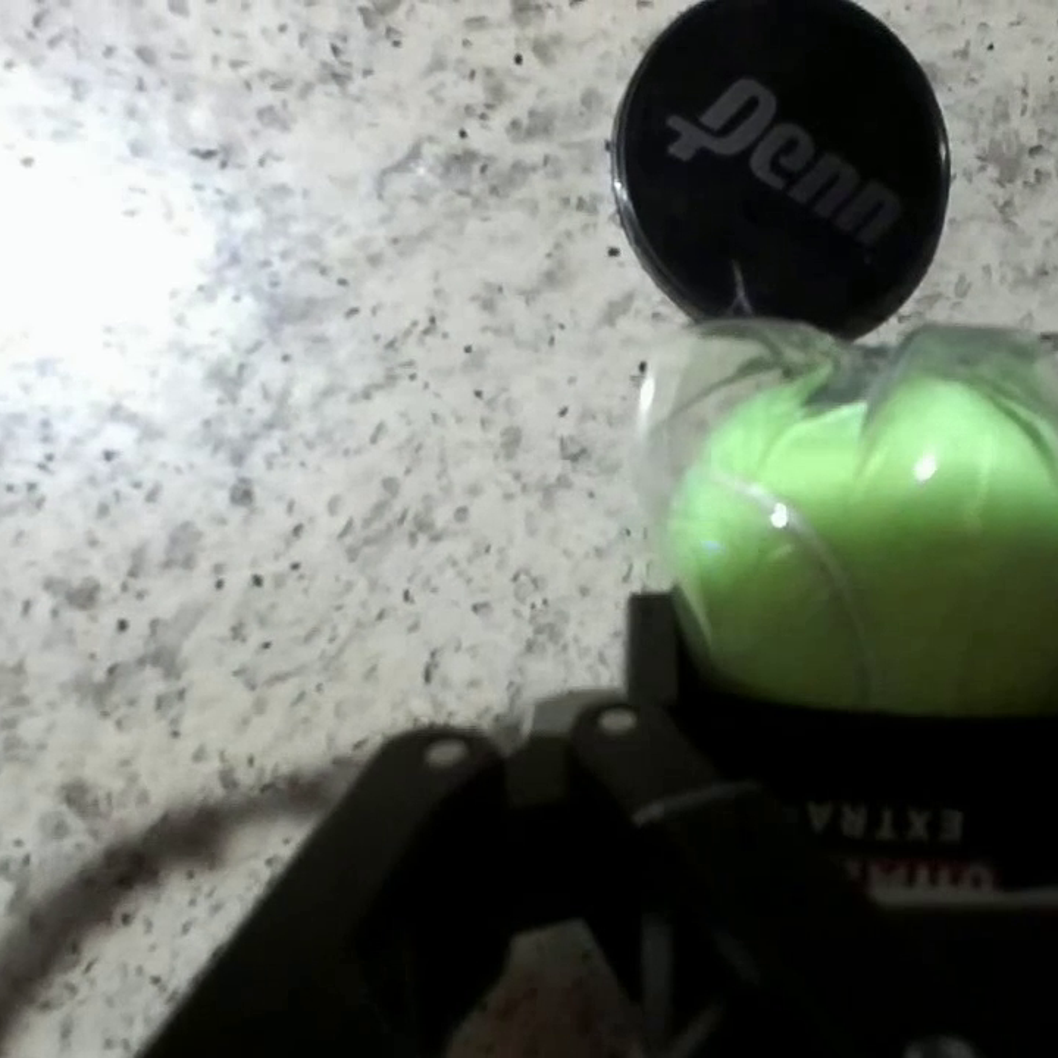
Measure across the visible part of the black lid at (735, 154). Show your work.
True size ~ 7.7 cm
Opposite edges: (612, 139), (948, 181)
Size in the image = sqrt((948 - 612)**2 + (181 - 139)**2) = 339 px
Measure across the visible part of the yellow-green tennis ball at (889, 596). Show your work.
True size ~ 4.4 cm
Opposite edges: (889, 394), (889, 710)
Size in the image = 710 - 394 = 316 px
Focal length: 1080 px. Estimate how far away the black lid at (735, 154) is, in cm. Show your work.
Depth = focal length * true size / size in the image = 1080 * 7.7 / 339 = 24.5 cm
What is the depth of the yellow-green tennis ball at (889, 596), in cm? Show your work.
Depth = focal length * true size / size in the image = 1080 * 4.4 / 316 = 15.0 cm
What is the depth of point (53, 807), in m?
0.217
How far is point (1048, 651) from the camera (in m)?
0.144
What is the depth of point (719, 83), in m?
0.233
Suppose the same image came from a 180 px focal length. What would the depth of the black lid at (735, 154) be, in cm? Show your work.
Depth = focal length * true size / size in the image = 180 * 7.7 / 339 = 4.1 cm
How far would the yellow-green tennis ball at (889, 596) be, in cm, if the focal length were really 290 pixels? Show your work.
Depth = focal length * true size / size in the image = 290 * 4.4 / 316 = 4.0 cm
